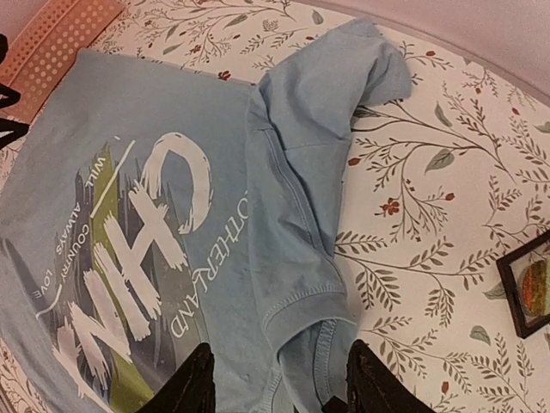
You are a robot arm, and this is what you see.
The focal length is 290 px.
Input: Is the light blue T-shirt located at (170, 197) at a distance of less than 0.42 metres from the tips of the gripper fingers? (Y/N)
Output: Y
